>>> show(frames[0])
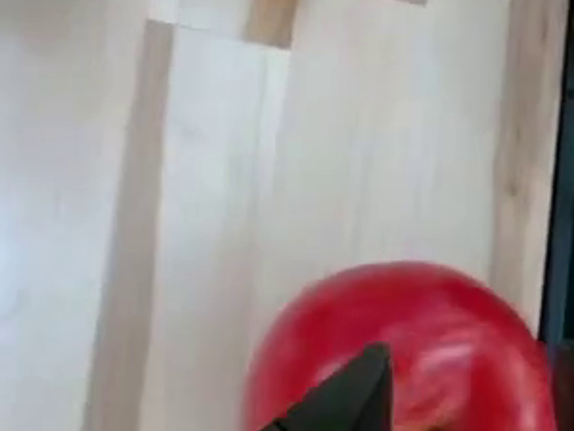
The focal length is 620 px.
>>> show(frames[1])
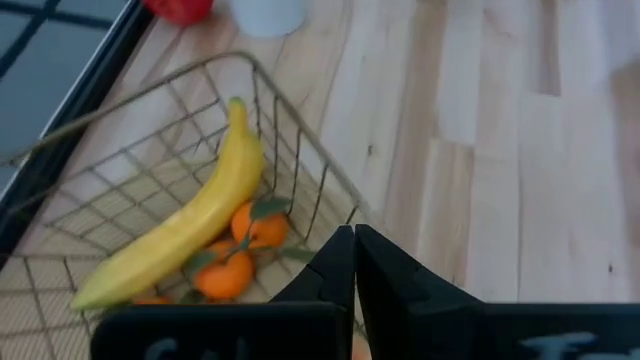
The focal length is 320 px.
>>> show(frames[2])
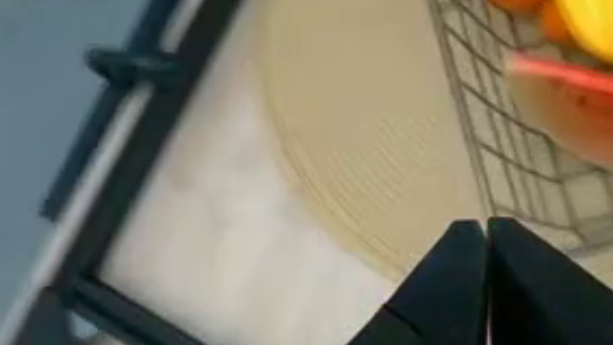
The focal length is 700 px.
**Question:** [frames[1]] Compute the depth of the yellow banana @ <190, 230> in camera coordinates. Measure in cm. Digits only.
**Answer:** 25.2

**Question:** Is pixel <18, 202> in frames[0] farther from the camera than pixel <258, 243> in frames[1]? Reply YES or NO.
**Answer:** NO

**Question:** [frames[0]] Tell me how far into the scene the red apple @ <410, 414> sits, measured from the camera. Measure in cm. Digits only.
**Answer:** 13.6

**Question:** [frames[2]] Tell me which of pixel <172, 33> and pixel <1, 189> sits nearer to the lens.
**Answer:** pixel <172, 33>

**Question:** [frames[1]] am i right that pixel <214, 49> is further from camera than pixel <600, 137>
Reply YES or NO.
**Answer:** YES

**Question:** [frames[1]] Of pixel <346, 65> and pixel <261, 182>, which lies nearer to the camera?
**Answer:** pixel <261, 182>

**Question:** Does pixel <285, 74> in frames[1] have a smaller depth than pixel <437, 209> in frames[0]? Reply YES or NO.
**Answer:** NO

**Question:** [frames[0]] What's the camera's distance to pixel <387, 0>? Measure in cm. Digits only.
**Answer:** 21.4

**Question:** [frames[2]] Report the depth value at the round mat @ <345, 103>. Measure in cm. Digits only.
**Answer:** 44.9

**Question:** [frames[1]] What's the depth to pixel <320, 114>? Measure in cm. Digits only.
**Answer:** 34.3

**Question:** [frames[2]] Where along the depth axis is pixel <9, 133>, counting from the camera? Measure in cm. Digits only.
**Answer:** 165.8

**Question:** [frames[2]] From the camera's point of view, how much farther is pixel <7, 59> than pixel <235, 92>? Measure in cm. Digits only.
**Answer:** 122.3

